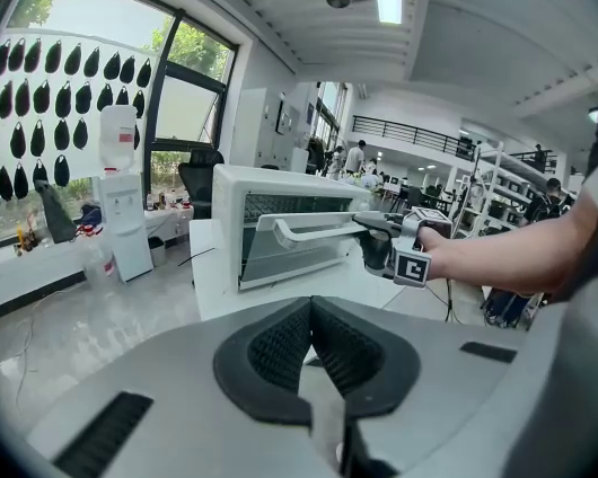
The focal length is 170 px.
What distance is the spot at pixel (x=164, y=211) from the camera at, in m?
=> 1.534 m
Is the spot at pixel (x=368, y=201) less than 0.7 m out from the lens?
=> yes
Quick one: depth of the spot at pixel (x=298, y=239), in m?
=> 0.260 m
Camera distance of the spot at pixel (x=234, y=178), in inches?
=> 11.2 in
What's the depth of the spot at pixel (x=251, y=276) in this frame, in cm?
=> 40.3 cm
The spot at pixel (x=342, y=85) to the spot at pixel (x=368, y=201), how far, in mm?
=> 5659 mm
